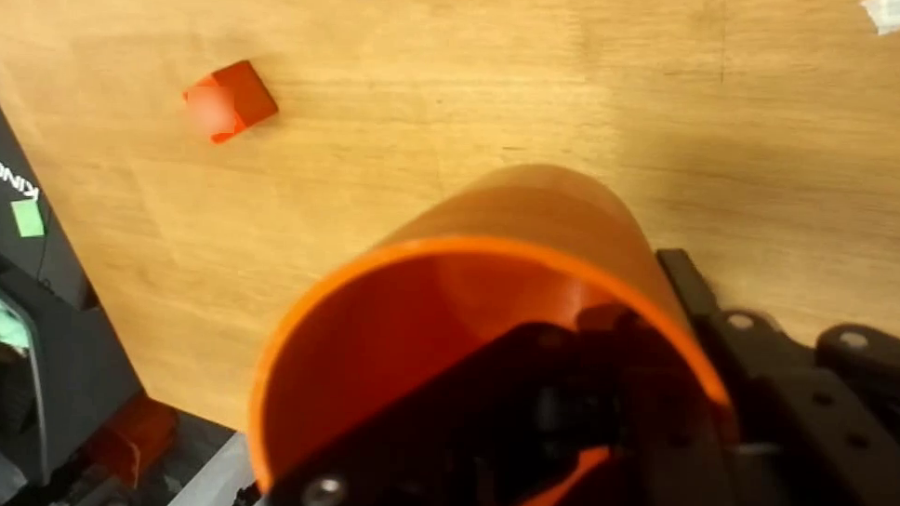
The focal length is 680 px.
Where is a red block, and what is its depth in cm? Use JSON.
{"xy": [228, 98], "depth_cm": 40.1}
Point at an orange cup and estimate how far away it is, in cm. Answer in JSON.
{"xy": [492, 270], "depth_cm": 18.5}
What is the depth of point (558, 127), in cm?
34.2
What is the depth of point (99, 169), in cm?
55.4
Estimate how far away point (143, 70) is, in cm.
46.7
